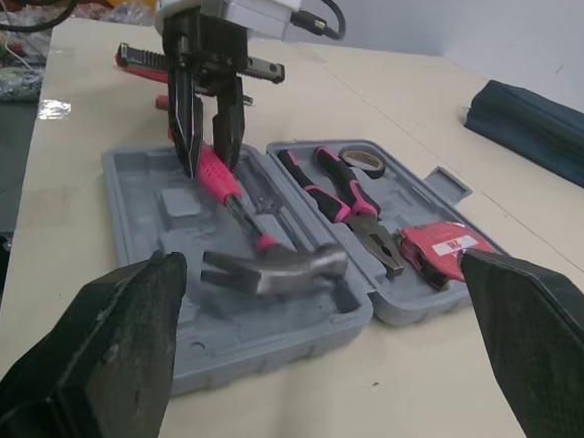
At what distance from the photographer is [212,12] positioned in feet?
0.67

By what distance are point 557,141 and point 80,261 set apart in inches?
21.07

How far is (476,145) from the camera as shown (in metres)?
0.51

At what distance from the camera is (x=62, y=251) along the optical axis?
235 mm

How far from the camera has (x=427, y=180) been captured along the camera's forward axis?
0.35 metres

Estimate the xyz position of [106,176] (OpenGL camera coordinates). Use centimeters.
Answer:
(-12.5, 2.9, -26.7)

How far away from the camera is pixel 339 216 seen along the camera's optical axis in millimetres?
285

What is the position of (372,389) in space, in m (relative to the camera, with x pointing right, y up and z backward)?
(0.041, -0.087, -0.198)

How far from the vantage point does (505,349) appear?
0.259ft

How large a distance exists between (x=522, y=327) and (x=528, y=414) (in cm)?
1.6

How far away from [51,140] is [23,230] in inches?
4.70

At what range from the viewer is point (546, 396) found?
66mm

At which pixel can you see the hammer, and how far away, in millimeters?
(268,263), 190 millimeters

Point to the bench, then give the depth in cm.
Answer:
(398, 382), 20.4 cm

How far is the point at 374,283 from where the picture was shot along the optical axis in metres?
0.23

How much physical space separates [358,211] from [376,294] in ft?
0.28

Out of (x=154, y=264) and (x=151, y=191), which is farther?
(x=151, y=191)

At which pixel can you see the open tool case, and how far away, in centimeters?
[136, 193], 27.9 centimeters

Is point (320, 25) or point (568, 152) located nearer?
point (320, 25)

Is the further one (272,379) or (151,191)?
(151,191)
